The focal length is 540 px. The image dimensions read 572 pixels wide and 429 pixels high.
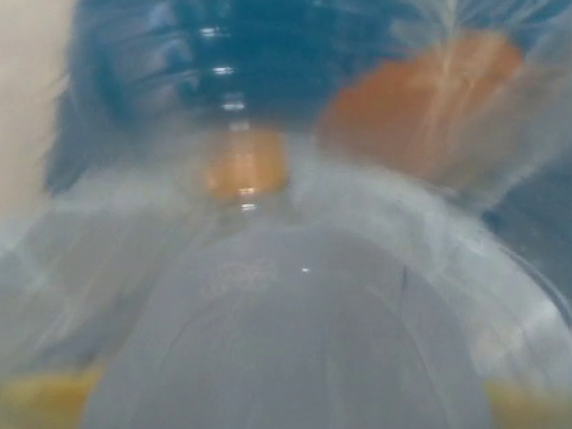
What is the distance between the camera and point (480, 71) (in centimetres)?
31.7

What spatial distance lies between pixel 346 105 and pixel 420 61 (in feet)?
0.16

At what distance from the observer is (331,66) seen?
0.952 ft

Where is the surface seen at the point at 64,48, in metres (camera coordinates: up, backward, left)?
(0.078, -0.247, 0.104)

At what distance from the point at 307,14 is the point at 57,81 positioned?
0.13 m

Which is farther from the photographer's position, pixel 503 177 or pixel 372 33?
pixel 503 177

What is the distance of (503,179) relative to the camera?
0.36m

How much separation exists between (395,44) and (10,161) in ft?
0.74

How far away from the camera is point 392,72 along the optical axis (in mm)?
304

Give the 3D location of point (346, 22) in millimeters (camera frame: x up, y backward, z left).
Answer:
(98, -267, -31)

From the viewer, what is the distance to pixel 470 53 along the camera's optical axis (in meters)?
0.30

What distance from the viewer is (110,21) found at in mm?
240

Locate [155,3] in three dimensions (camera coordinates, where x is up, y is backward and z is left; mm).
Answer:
(96, -237, 59)

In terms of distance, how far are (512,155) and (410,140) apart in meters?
0.07

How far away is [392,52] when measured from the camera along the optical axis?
0.954 ft

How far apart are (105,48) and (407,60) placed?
163 millimetres

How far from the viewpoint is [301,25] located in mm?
263

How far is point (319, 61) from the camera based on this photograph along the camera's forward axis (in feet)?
0.94

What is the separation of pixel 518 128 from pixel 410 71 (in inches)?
3.42
